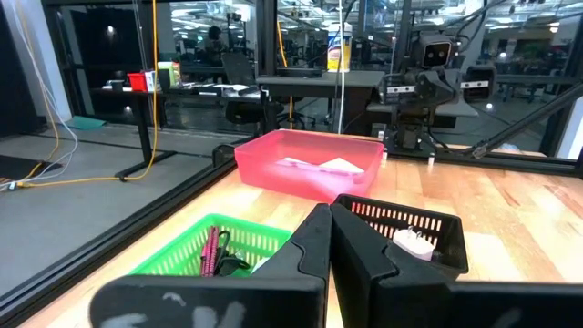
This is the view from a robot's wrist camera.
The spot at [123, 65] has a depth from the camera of 375 cm.
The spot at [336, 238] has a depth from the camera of 9 cm.
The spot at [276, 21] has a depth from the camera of 116 cm.
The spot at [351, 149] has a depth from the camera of 63 cm.
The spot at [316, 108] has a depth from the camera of 320 cm.
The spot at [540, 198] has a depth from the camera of 53 cm.
